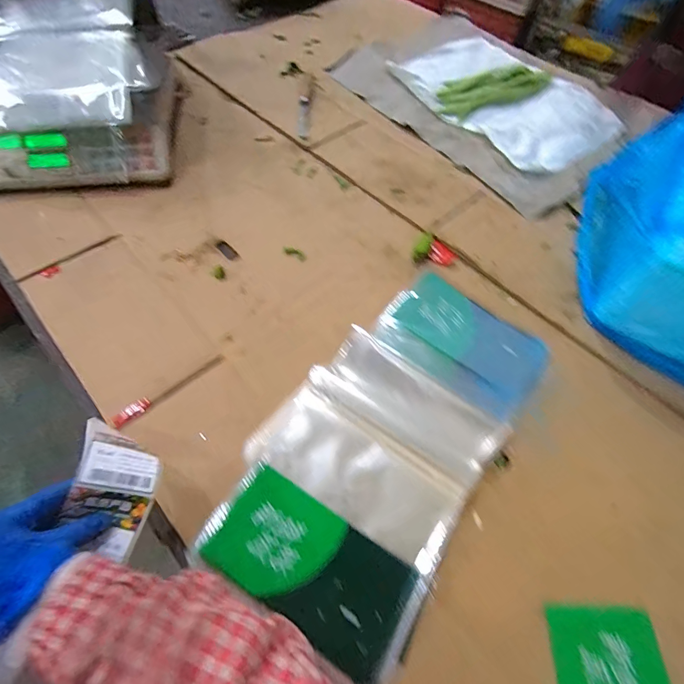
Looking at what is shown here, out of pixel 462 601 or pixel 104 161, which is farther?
pixel 104 161

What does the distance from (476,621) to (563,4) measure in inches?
111.71

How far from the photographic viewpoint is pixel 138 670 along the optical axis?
190 millimetres

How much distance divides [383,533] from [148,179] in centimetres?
63.4

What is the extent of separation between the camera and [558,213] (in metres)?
0.599

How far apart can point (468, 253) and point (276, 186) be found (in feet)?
1.117

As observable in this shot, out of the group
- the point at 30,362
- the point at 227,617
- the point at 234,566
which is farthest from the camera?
the point at 30,362

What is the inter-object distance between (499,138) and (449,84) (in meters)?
0.164

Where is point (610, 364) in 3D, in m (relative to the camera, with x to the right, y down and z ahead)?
(0.342, 0.029, 0.479)

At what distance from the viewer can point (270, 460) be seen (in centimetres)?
40.3

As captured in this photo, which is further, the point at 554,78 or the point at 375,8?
the point at 375,8

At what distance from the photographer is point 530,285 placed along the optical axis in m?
0.536

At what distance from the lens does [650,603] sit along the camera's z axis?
1.148 ft

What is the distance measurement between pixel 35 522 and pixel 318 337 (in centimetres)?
34.1

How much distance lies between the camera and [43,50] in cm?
52.7

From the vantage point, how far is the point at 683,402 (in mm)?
455

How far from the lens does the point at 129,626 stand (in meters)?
0.201

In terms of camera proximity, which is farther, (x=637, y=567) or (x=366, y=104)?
(x=366, y=104)

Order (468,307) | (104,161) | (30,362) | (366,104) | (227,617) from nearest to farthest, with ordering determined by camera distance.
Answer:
(227,617) → (468,307) → (104,161) → (366,104) → (30,362)

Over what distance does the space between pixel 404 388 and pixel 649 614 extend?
0.983 feet

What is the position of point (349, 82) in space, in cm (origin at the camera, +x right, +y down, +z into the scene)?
(1.4, -51.5, 74.6)

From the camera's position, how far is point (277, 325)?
20.59 inches

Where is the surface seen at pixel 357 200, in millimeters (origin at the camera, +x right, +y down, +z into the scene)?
(27, -235, 625)
